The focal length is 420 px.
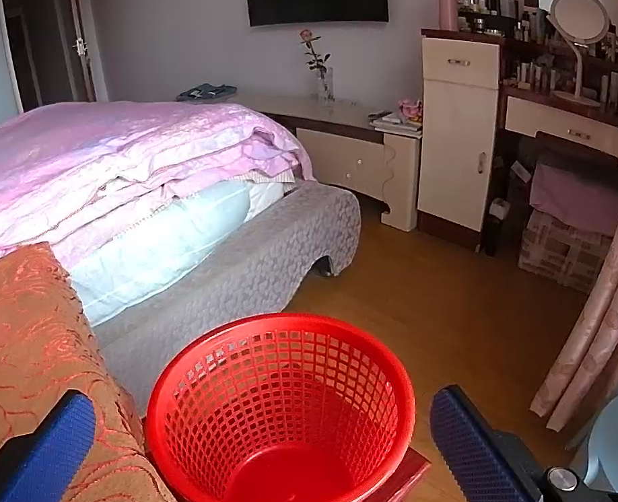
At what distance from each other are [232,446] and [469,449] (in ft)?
1.24

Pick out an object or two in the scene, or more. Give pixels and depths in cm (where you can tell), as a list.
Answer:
- pink quilt (125, 167): 83.2 cm
- empty red mesh basket (283, 429)

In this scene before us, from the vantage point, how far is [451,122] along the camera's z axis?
132.6cm

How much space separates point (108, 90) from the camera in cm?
377.4

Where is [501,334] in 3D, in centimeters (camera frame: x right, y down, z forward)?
(56.6, 23.2, 110.1)

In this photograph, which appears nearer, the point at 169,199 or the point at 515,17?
the point at 169,199

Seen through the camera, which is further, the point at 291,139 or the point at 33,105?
the point at 33,105

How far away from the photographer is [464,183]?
1.41 metres

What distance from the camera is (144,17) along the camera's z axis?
2866mm

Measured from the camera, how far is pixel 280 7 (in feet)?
6.43

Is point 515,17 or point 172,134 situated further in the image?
point 515,17

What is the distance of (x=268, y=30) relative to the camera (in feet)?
7.08

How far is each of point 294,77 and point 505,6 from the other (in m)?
1.28

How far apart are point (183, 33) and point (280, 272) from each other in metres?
2.41

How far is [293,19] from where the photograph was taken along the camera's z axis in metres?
1.96

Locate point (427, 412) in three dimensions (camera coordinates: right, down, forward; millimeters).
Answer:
(283, 370, 889)

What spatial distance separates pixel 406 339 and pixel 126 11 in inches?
139.82

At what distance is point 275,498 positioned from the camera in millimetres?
382
